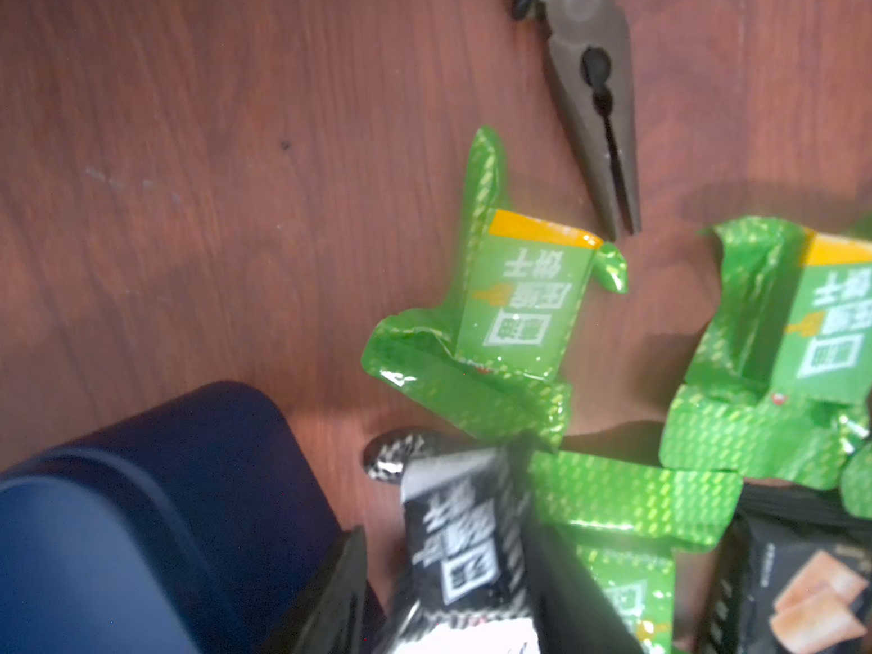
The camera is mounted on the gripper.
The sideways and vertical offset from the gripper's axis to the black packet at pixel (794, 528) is 11.2 cm right and 2.4 cm down.
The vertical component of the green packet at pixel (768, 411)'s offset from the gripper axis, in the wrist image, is 1.5 cm up.
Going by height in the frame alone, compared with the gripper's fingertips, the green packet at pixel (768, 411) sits higher.
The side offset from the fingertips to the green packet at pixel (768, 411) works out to 9.4 cm right.
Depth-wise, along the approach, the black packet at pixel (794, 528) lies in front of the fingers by 1.9 cm.
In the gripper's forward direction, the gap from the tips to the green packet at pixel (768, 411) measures 2.7 cm.
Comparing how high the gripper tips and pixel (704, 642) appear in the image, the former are higher.
